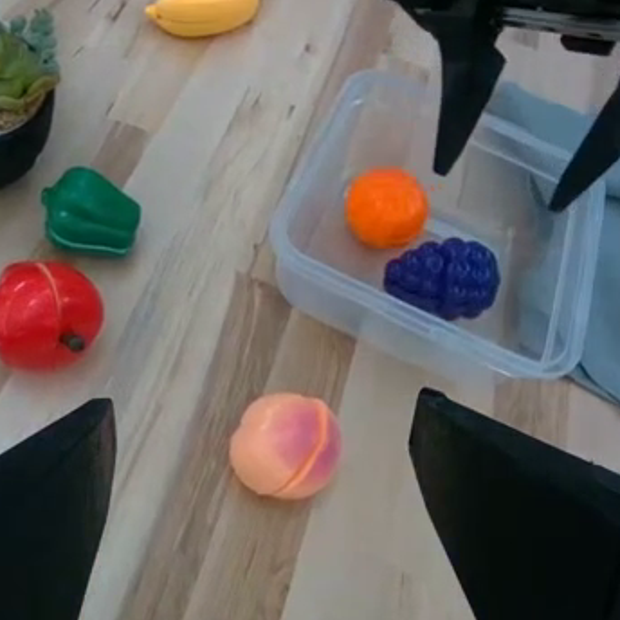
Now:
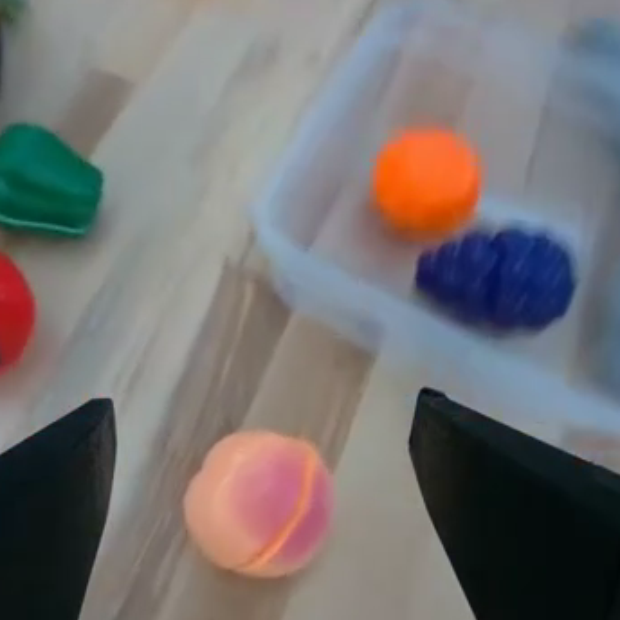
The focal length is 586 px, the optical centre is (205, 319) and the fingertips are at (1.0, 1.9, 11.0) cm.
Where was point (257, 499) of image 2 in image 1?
[288, 439]
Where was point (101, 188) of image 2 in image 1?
[139, 217]
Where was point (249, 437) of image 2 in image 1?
[275, 397]
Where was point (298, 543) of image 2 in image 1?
[319, 470]
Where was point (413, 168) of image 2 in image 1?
[376, 198]
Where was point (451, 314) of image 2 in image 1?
[413, 304]
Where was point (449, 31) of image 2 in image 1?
[396, 94]
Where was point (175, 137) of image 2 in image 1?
[188, 176]
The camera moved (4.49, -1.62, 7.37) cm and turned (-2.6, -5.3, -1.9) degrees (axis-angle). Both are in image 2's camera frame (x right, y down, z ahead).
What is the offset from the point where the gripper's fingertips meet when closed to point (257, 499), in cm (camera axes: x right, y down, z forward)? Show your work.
Match in image 1: (288, 439)
Lens distortion: small
With the camera's turn undone = (288, 439) rotated by (2.6, 5.3, 1.9) degrees = (340, 417)
Shift in x = 340 - 257 = 83 px
Pixels from centre = 340 - 205 = 135 px
Depth = (focal length * move right - pixels from centre * move ahead) / shift = (586 * 4.49 - 135 * 7.37) / 83 = (2631.14 - 994.95) / 83 = 1636.19 / 83 = 19.7 cm
Right of the camera = (x - centre x) * depth / focal length = (257 - 205) * 19.7 / 586 = 1.7 cm
Down from the camera = (y - centre y) * depth / focal length = (499 - 319) * 19.7 / 586 = 6.1 cm
From the fingertips = (right, down, depth) - fingertips = (1.7, 6.1, 19.7) - (1.0, 1.9, 11.0) = (0.7, 4.2, 8.7) cm
Would closing now pinch that exact spot? no
